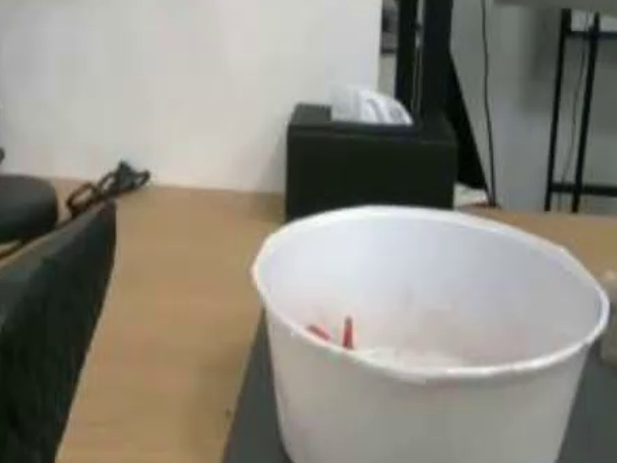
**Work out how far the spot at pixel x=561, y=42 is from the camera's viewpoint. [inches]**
106 inches

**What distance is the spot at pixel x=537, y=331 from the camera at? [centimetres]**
49 centimetres

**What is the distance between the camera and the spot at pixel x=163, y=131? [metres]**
0.94 metres

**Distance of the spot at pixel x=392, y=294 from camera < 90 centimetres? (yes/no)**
yes

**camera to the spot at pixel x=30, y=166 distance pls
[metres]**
0.96 metres

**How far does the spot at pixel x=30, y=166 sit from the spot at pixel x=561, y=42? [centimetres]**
228 centimetres

